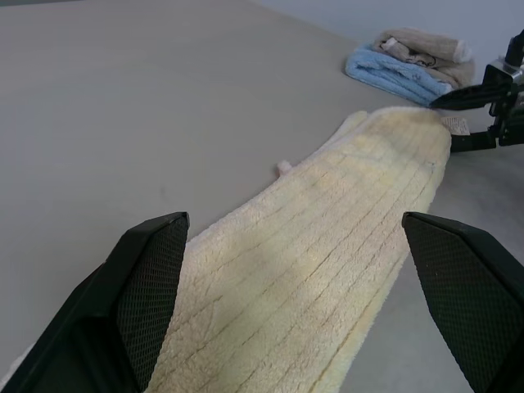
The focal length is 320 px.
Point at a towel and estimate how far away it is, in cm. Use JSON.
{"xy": [408, 81], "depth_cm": 49.7}
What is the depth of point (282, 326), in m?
0.174
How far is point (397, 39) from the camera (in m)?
0.526
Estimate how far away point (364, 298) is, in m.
0.207
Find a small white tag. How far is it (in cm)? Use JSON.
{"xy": [457, 124], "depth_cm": 39.4}
